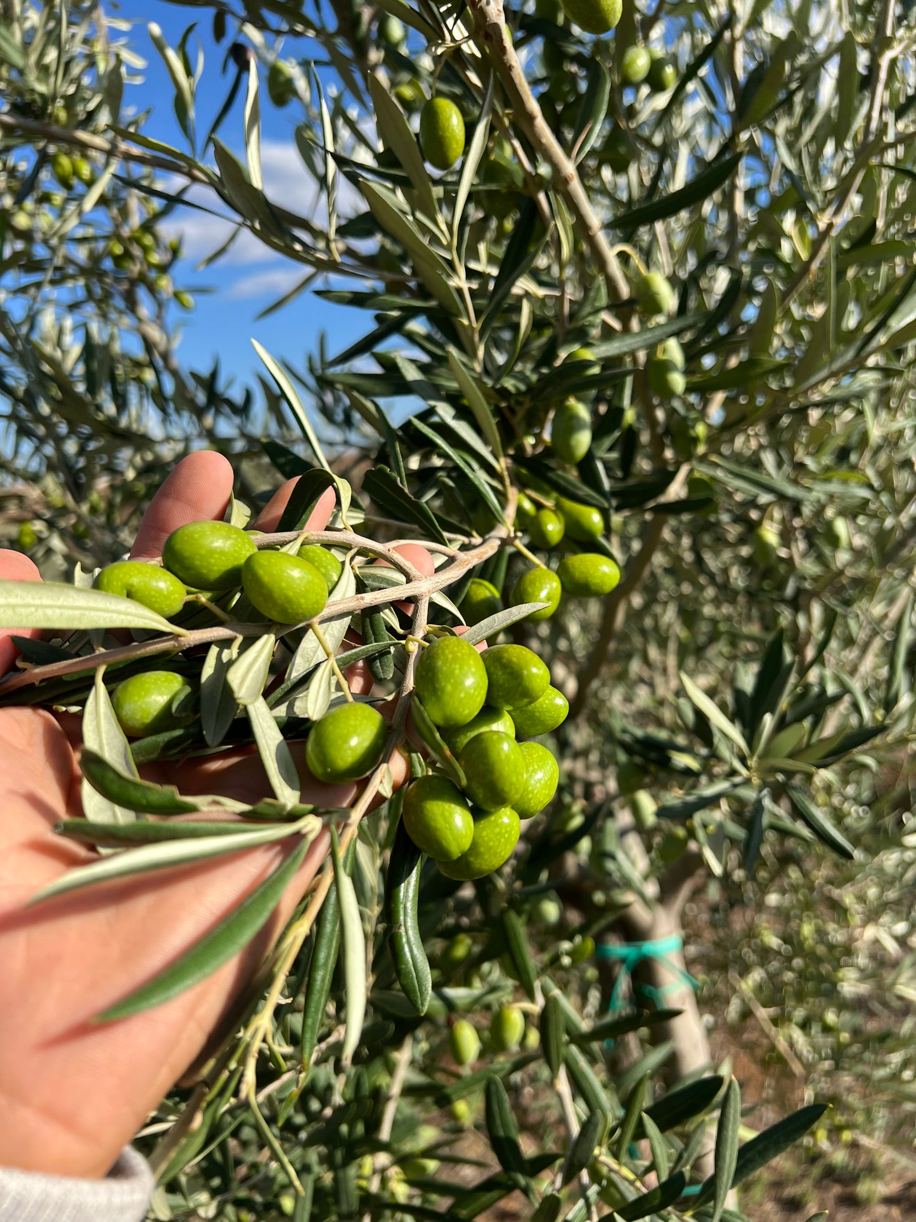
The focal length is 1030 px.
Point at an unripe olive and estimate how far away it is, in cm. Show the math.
Pixel: (208, 555)
Endpoints: (163, 555), (253, 553)
Apparent span = sqrt((253 - 163)^2 + (555 - 553)^2) = 90 px
True span: about 2.3 cm
Depth = focal length * true span / apparent span = 1030 * 2.3 / 90 = 26.3 cm
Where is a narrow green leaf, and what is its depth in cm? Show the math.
Pixel: (350, 952)
Endpoints: (333, 830), (350, 1059)
Apparent span = sqrt((350 - 333)^2 + (1059 - 830)^2) = 230 px
True span: about 4.8 cm
Depth = focal length * true span / apparent span = 1030 * 4.8 / 230 = 21.5 cm
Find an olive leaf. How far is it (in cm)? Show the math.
Pixel: (108, 751)
Endpoints: (99, 666), (110, 822)
Apparent span = sqrt((110 - 99)^2 + (822 - 666)^2) = 156 px
True span: about 3.6 cm
Depth = focal length * true span / apparent span = 1030 * 3.6 / 156 = 23.8 cm
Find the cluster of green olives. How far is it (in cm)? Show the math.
Pixel: (482, 752)
Endpoints: (466, 879), (496, 647)
Apparent span = sqrt((496 - 466)^2 + (879 - 647)^2) = 234 px
True span: about 5.8 cm
Depth = focal length * true span / apparent span = 1030 * 5.8 / 234 = 25.5 cm
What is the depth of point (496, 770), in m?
0.245
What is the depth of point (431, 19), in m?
0.294
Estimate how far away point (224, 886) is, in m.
0.253
